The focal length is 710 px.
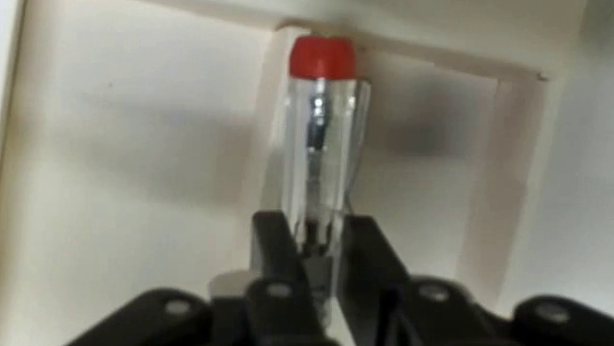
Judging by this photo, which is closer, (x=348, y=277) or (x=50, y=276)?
(x=348, y=277)

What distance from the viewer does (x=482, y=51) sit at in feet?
0.787

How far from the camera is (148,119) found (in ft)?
0.739

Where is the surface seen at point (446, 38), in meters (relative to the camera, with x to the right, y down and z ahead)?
(0.042, -0.042, 0.234)

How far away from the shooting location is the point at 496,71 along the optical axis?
257 mm

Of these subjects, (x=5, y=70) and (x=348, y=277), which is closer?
(x=348, y=277)

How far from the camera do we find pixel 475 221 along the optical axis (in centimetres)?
27.5

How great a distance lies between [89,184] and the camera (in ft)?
0.724

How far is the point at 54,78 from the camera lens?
0.694 feet

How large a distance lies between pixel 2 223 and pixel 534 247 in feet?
0.663

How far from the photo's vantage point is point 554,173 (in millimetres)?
296

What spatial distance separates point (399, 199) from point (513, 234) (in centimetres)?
4.0

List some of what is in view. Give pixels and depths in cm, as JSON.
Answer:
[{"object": "screwdriver", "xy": [319, 142], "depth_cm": 16.8}]

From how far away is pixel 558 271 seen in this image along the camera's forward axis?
0.303 metres

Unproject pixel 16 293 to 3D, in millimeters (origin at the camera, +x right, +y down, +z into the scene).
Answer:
(-92, 38, 216)

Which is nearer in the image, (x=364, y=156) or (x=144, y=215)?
(x=144, y=215)

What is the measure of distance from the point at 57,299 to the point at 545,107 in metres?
0.175

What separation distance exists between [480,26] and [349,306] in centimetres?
11.6
